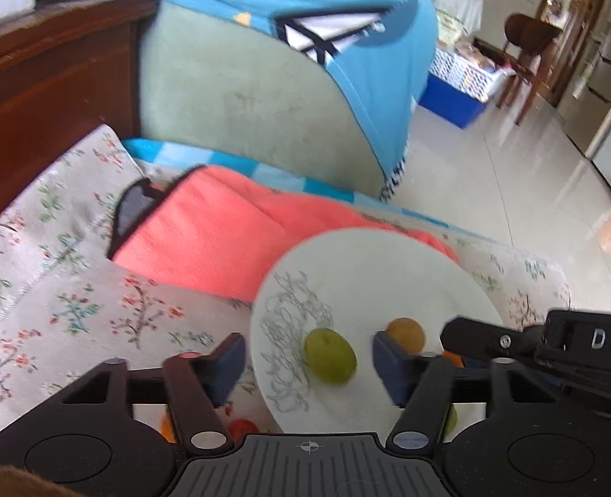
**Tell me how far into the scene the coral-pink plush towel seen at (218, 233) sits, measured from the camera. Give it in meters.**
0.249 m

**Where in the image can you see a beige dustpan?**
beige dustpan not found

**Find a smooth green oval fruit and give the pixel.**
(330, 356)

